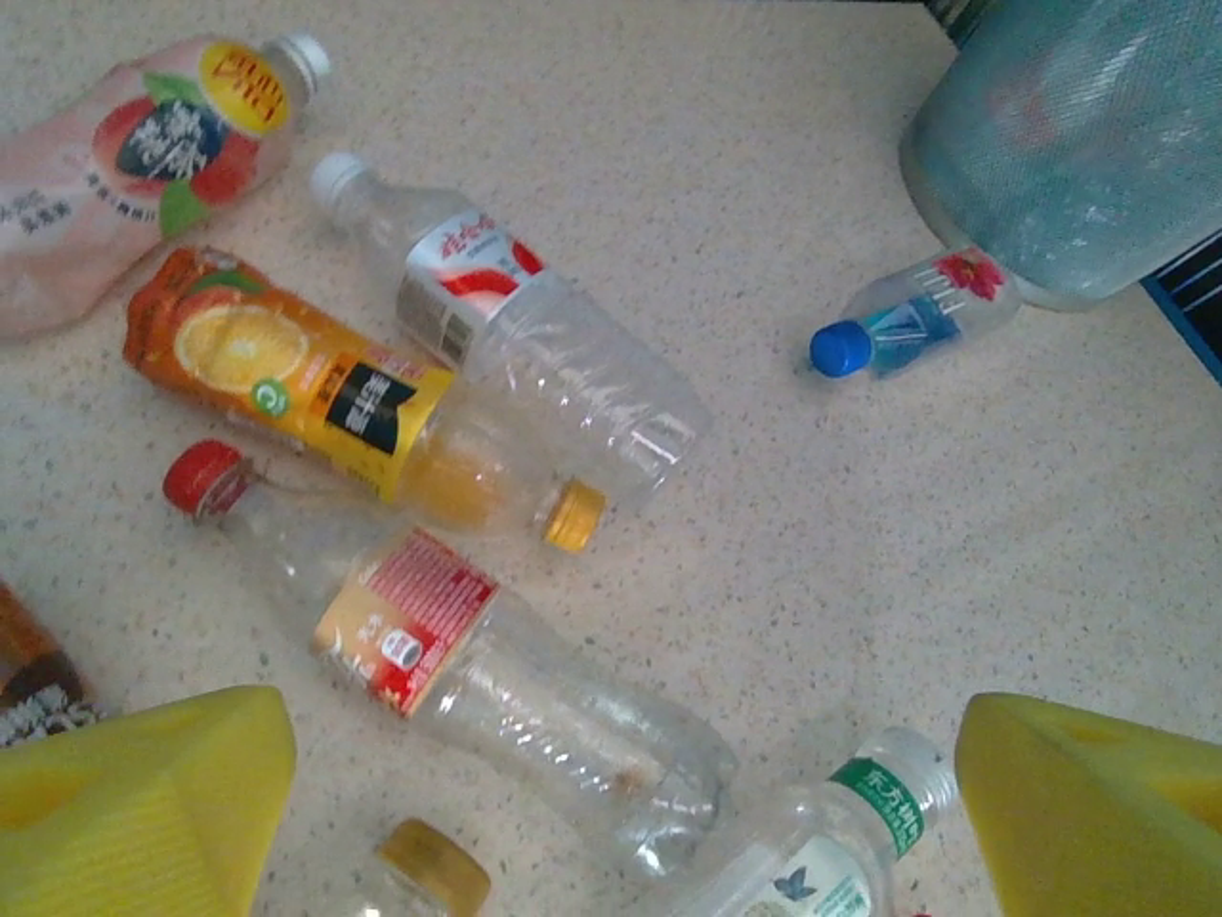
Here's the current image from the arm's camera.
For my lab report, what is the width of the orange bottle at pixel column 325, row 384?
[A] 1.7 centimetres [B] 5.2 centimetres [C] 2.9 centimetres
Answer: B
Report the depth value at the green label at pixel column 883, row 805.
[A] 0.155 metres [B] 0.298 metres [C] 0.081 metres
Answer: B
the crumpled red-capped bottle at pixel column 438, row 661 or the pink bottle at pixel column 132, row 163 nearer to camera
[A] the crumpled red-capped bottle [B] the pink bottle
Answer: A
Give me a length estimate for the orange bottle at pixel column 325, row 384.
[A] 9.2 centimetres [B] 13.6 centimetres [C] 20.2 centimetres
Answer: C
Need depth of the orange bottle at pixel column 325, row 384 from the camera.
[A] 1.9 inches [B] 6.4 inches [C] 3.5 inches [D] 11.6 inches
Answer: D
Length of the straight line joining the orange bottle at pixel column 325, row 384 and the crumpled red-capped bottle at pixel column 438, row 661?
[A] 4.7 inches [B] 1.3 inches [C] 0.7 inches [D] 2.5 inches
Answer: A
